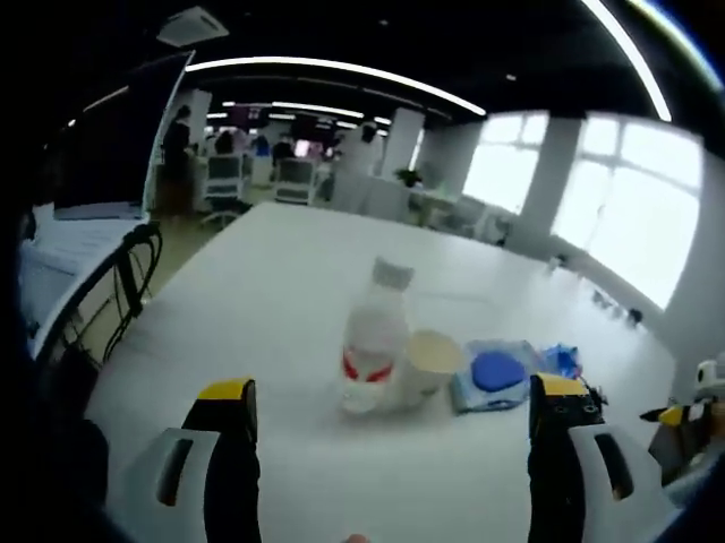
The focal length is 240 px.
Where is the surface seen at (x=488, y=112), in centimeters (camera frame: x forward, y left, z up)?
(350.7, -195.0, 319.0)

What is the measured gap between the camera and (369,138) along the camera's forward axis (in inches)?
85.37

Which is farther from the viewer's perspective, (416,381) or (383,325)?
(416,381)

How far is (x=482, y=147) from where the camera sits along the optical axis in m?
3.78

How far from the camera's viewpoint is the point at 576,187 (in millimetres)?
2024

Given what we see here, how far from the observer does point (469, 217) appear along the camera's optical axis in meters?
3.00

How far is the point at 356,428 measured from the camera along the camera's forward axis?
0.22 metres

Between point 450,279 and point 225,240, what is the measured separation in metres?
0.60

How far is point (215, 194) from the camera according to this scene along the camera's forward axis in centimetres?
203.3

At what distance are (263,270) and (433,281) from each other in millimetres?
401

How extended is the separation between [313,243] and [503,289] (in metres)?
0.58

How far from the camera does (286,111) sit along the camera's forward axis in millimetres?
4082

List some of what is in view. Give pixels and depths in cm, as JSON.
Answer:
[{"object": "bottle", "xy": [375, 341], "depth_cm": 18.3}, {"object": "blue disc", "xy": [494, 373], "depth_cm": 32.4}, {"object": "white table", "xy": [283, 284], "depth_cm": 42.1}, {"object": "pale cup", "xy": [432, 365], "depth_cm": 22.2}, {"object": "blue packet", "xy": [561, 360], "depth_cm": 38.6}]

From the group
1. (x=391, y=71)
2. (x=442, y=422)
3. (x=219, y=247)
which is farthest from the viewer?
(x=391, y=71)

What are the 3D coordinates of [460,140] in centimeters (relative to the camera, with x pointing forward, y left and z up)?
(444.5, -159.2, 299.5)

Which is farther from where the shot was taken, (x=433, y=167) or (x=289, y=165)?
(x=433, y=167)

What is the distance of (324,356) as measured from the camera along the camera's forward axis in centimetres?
30.1

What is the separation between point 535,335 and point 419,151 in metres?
6.04
